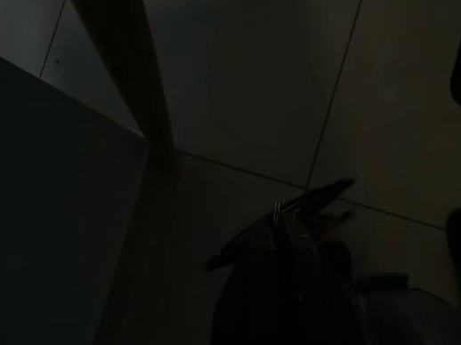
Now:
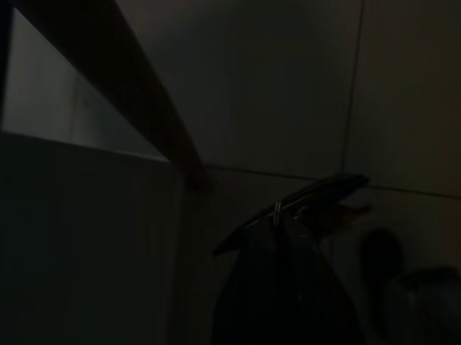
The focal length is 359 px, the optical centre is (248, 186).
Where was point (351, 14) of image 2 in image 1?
[342, 29]
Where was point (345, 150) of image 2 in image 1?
[316, 158]
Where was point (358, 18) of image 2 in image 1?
[347, 34]
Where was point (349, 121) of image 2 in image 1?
[324, 130]
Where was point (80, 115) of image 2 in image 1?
[50, 74]
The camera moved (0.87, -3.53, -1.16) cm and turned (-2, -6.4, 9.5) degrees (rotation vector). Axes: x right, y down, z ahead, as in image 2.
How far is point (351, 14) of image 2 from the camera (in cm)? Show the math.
In image 1: (342, 29)
Lens distortion: small
Corrected for the turn = (342, 29) rotated by (2, 6.4, -9.5) degrees = (358, -9)
Disparity in y = -9 - 14 = -23 px
Pixels from centre = -9 - 186 = -195 px
Depth = (focal length · move down - pixels from centre · move ahead) / disparity = (359 · (-3.53) - (-195) · (-1.16)) / (-23) = (-1267.27 - 226.2) / (-23) = -1493.47 / (-23) = 64.9 cm
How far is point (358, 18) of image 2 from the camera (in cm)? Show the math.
In image 1: (347, 34)
Lens distortion: small
Corrected for the turn = (347, 34) rotated by (2, 6.4, -9.5) degrees = (364, -5)
Disparity in y = -5 - 18 = -23 px
Pixels from centre = -5 - 186 = -191 px
Depth = (focal length · move down - pixels from centre · move ahead) / disparity = (359 · (-3.53) - (-191) · (-1.16)) / (-23) = (-1267.27 - 221.56) / (-23) = -1488.83 / (-23) = 64.7 cm
